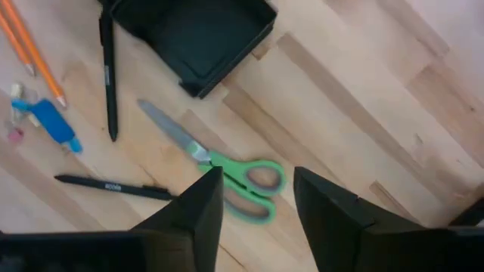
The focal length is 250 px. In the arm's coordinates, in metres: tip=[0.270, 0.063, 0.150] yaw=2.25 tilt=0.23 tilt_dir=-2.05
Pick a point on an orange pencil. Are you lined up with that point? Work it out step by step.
Orange pencil: pixel (13, 17)
Where the gripper would land: (264, 131)
Offset right in the picture ≈ -0.267 m
Offset up in the picture ≈ 0.119 m
Picture right, in the arm's axes = (cos(yaw), sin(yaw)) = (cos(2.25), sin(2.25)) = (-0.628, 0.778)
Picture up, in the arm's axes = (-sin(yaw), cos(yaw)) = (-0.778, -0.628)
Move = offset right × picture right + offset up × picture up = -0.267 × (-0.628, 0.778) + 0.119 × (-0.778, -0.628) = (0.075, -0.282) m
Target = tip + move = (0.270, 0.063) + (0.075, -0.282) = (0.345, -0.219) m
Length of the move = √(0.075² + (-0.282)²) = 0.292 m
Lined up (within 0.02 m)? 0.292 ≥ 0.02, so no
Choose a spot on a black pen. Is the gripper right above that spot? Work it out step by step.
Black pen: pixel (152, 192)
Where the gripper would land: (264, 131)
Offset right in the picture ≈ -0.125 m
Offset up in the picture ≈ -0.071 m
Picture right, in the arm's axes = (cos(yaw), sin(yaw)) = (cos(2.25), sin(2.25)) = (-0.628, 0.778)
Picture up, in the arm's axes = (-sin(yaw), cos(yaw)) = (-0.778, -0.628)
Move = offset right × picture right + offset up × picture up = -0.125 × (-0.628, 0.778) + (-0.071) × (-0.778, -0.628) = (0.134, -0.053) m
Target = tip + move = (0.270, 0.063) + (0.134, -0.053) = (0.404, 0.010) m
Length of the move = √(0.134² + (-0.053)²) = 0.144 m
Lined up (within 0.02 m)? 0.144 ≥ 0.02, so no
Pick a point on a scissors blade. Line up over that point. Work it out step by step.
Scissors blade: pixel (187, 143)
Where the gripper would land: (264, 131)
Offset right in the picture ≈ -0.085 m
Offset up in the picture ≈ -0.014 m
Picture right, in the arm's axes = (cos(yaw), sin(yaw)) = (cos(2.25), sin(2.25)) = (-0.628, 0.778)
Picture up, in the arm's axes = (-sin(yaw), cos(yaw)) = (-0.778, -0.628)
Move = offset right × picture right + offset up × picture up = -0.085 × (-0.628, 0.778) + (-0.014) × (-0.778, -0.628) = (0.064, -0.057) m
Target = tip + move = (0.270, 0.063) + (0.064, -0.057) = (0.334, 0.006) m
Length of the move = √(0.064² + (-0.057)²) = 0.086 m
Lined up to begin with (within 0.02 m)? 0.086 ≥ 0.02, so no
